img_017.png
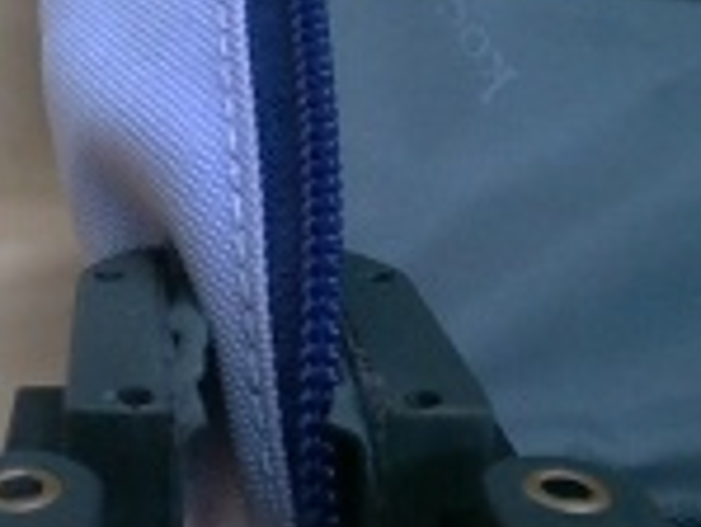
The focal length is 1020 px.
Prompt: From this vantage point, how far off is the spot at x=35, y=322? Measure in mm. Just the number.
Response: 182

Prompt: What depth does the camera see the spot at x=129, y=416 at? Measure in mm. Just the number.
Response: 76

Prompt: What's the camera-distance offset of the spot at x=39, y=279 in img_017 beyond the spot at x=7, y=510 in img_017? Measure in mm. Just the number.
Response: 120

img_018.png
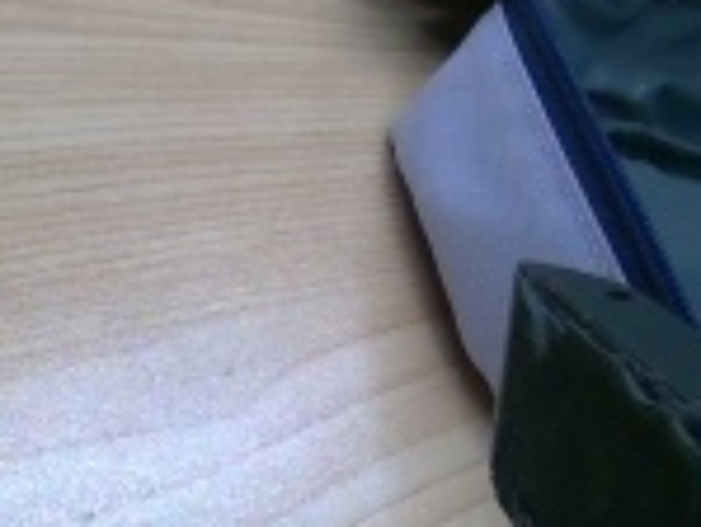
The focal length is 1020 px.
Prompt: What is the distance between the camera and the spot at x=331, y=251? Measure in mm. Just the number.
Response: 210

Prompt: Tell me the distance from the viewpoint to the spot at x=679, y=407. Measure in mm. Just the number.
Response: 85

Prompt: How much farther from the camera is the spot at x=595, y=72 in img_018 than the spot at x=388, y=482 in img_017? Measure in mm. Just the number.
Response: 194

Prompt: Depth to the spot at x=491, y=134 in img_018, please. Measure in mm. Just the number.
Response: 212

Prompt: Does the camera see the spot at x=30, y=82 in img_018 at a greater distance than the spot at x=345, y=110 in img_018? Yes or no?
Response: no

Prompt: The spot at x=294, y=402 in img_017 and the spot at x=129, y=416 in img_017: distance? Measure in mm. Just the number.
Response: 14

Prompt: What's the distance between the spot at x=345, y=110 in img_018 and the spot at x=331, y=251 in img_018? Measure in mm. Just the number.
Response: 44

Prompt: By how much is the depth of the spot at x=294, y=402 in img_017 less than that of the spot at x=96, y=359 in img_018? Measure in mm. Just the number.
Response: 82

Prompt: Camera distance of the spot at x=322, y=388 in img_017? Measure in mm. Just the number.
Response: 84

